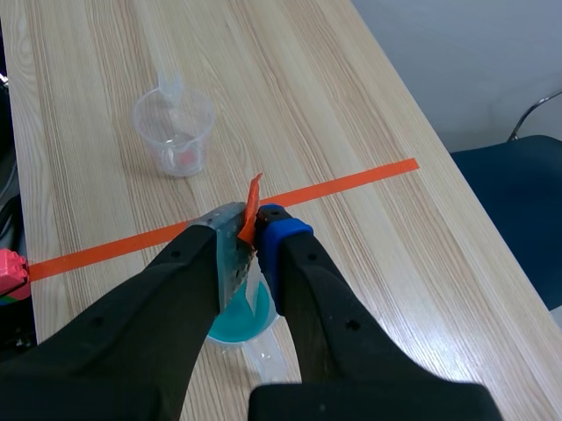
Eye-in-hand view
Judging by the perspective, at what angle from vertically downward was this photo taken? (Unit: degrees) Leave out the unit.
24
